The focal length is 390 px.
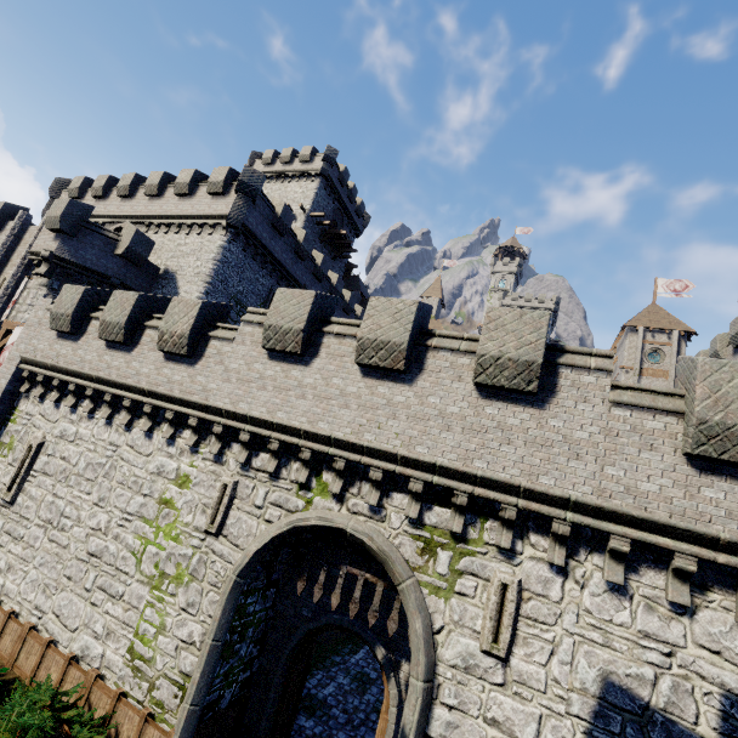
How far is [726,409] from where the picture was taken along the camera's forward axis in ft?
22.1

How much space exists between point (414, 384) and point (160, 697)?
977cm

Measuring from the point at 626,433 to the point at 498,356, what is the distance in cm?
288

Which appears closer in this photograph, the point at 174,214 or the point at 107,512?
the point at 107,512

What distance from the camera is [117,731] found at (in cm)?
936

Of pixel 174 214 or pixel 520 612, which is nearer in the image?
pixel 520 612

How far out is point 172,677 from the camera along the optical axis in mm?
9486

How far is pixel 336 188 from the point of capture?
142 feet

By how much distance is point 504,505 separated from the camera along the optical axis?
26.1 feet

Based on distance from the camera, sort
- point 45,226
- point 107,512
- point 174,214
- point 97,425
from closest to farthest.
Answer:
point 107,512
point 97,425
point 45,226
point 174,214

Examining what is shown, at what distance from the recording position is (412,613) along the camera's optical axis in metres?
7.98

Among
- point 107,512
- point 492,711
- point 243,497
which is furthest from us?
point 107,512

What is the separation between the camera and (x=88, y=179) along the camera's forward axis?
103ft

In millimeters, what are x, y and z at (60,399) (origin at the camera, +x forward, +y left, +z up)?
(14573, 11428, -1151)

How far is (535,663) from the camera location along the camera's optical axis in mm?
7197

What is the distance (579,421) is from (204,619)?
33.0ft

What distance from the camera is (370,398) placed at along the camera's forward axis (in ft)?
31.8

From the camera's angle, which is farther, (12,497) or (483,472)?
(12,497)

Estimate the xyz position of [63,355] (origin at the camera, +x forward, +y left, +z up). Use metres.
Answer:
(14.65, 11.34, 0.52)

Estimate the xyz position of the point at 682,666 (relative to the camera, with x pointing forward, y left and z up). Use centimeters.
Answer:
(653, -539, -511)

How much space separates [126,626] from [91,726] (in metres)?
2.11

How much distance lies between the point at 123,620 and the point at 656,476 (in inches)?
526

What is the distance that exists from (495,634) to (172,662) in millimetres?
7902
